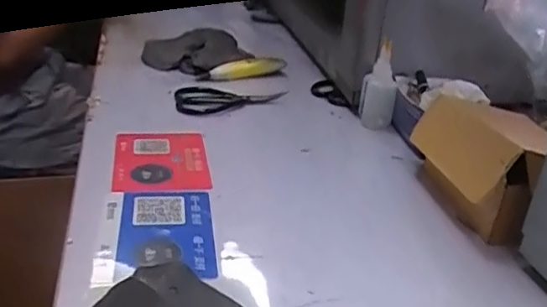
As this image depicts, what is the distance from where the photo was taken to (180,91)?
0.90 meters

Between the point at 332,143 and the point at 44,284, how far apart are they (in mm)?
737

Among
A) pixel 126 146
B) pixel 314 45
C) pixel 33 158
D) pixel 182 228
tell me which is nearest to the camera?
pixel 182 228

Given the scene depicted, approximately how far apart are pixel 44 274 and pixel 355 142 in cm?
75.1

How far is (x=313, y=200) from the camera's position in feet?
2.87

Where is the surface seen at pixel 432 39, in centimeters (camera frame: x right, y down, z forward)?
(23.7, -17.0, 82.5)

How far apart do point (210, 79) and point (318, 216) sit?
0.28m

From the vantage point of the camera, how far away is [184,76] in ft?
3.02

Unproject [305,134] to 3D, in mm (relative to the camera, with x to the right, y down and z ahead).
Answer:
(51, -30, 869)

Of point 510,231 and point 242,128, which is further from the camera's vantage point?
point 242,128

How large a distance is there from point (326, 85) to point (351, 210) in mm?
223

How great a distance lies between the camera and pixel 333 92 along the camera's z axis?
2.960 ft

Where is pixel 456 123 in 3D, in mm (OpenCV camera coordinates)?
(224, -36, 676)

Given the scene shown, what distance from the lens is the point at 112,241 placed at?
563mm

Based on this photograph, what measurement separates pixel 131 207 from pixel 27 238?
64.9 cm

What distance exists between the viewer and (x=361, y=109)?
0.85 meters

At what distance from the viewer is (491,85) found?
902 mm

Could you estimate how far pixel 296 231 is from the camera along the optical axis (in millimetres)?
927

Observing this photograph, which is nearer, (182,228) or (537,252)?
(537,252)

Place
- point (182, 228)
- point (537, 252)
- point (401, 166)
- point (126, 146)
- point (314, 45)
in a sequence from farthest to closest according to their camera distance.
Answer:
point (314, 45) > point (401, 166) > point (126, 146) > point (182, 228) > point (537, 252)

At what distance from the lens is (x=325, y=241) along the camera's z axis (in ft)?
2.89

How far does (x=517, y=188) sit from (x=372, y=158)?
0.30 m

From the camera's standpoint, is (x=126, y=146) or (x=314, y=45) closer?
(x=126, y=146)
